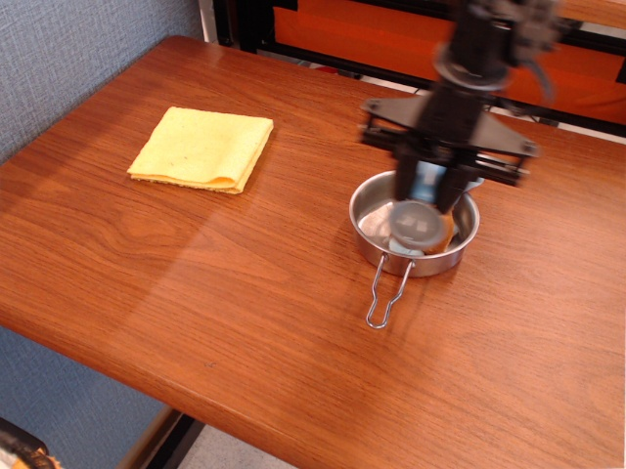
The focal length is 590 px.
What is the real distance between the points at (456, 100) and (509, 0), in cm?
5.4
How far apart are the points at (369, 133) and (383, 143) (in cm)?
1.1
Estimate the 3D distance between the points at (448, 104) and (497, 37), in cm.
4.9
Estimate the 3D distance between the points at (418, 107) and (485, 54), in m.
0.068
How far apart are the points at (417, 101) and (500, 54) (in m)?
0.074
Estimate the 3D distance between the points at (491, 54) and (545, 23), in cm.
2.7
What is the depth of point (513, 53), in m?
0.289
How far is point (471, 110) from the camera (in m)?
0.318
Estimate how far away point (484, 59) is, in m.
0.289
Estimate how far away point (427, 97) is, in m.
0.357
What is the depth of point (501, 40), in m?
0.277
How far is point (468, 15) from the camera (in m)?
0.284
